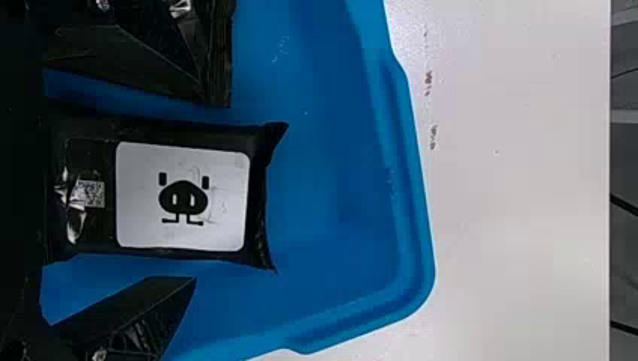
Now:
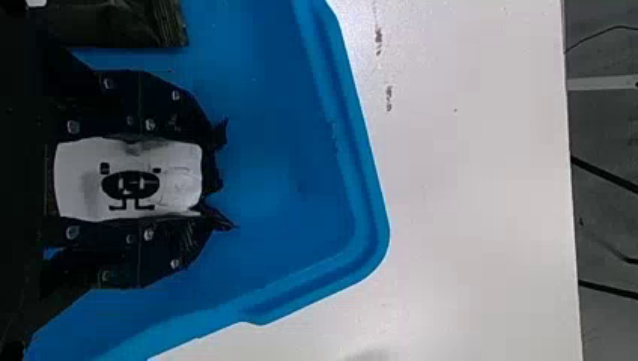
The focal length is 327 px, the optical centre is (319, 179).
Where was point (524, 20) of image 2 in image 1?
[573, 68]
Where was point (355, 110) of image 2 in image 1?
[415, 159]
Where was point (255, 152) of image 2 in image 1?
[301, 181]
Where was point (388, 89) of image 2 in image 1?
[433, 128]
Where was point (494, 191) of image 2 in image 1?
[529, 233]
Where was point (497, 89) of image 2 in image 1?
[540, 133]
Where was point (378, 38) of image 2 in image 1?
[428, 79]
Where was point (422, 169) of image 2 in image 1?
[459, 206]
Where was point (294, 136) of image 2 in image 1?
[341, 168]
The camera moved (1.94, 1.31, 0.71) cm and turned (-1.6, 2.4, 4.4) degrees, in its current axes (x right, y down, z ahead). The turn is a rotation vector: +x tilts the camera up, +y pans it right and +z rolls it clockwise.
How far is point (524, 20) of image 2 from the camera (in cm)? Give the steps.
In image 1: (573, 68)
Lens distortion: small
Without the rotation = (573, 68) rotated by (1.6, -2.4, -4.4) degrees = (545, 43)
Shift in y = 43 - 20 = 23 px
Pixels from centre = 43 - 179 = -136 px
Depth = (focal length * move down - pixels from centre * move ahead) / shift = (327 * 1.31 - (-136) * 0.71) / 23 = (428.37 - (-96.56)) / 23 = 524.93 / 23 = 22.8 cm
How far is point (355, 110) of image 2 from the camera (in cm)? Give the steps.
In image 1: (415, 159)
Lens distortion: small
Without the rotation = (415, 159) rotated by (1.6, -2.4, -4.4) degrees = (398, 143)
Shift in x = 398 - 355 = 43 px
Pixels from centre = 398 - 319 = 79 px
Depth = (focal length * move right - pixels from centre * move ahead) / shift = (327 * 1.94 - 79 * 0.71) / 43 = (634.38 - 56.09) / 43 = 578.29 / 43 = 13.4 cm
